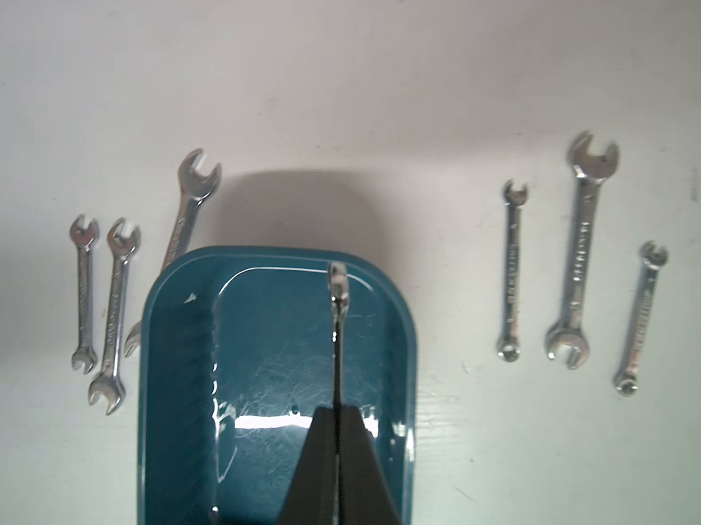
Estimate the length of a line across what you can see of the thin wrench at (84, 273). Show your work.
Actual size ≈ 12.7 cm
Opposite edges: (84, 215), (84, 373)
Apparent size = 373 − 215 = 158 px
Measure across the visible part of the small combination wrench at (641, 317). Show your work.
Actual size ≈ 10.0 cm
Opposite edges: (625, 396), (656, 246)
Apparent size = √((656 − 625)² + (396 − 246)²) = 153 px
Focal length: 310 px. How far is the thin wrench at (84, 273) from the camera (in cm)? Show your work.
Depth = focal length × actual size / apparent size = 310 × 12.7 / 158 = 24.9 cm
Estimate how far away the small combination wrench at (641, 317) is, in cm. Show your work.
Depth = focal length × actual size / apparent size = 310 × 10.0 / 153 = 20.3 cm
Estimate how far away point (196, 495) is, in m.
0.23
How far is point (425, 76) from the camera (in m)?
0.23
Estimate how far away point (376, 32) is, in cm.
23.6
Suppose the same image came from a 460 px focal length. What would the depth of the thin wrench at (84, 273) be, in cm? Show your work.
Depth = focal length × actual size / apparent size = 460 × 12.7 / 158 = 37.0 cm
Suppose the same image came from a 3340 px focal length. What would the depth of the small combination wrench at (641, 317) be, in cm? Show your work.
Depth = focal length × actual size / apparent size = 3340 × 10.0 / 153 = 218.3 cm
